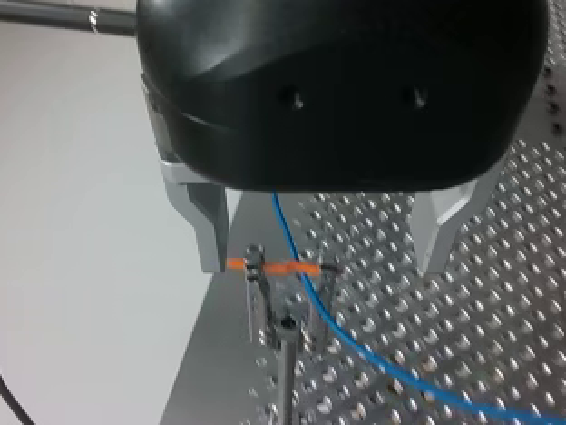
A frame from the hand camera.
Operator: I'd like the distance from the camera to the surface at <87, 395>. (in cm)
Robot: The estimated depth of the surface at <87, 395> from the camera is 33.3 cm.
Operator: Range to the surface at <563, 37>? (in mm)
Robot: The distance from the camera to the surface at <563, 37> is 602 mm.
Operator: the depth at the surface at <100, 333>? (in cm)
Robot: In this image, the depth of the surface at <100, 333> is roughly 36.3 cm.
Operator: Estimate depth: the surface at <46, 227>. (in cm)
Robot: The surface at <46, 227> has a depth from the camera of 42.9 cm.
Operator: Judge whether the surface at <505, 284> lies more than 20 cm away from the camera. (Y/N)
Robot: Y
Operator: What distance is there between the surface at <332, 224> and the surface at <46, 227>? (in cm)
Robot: The segment joining the surface at <332, 224> and the surface at <46, 227> has a length of 22.2 cm.
